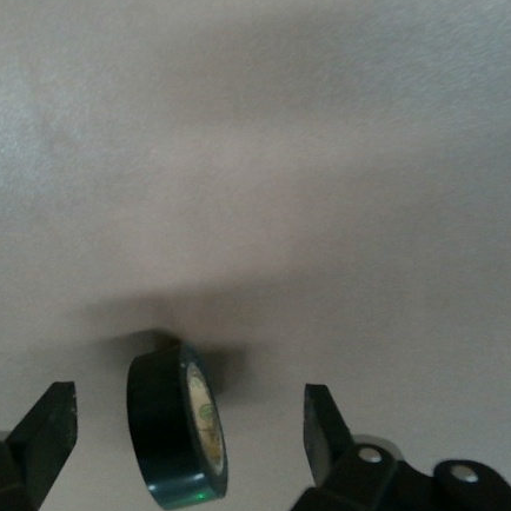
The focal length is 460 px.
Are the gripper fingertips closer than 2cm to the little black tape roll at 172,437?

Nope

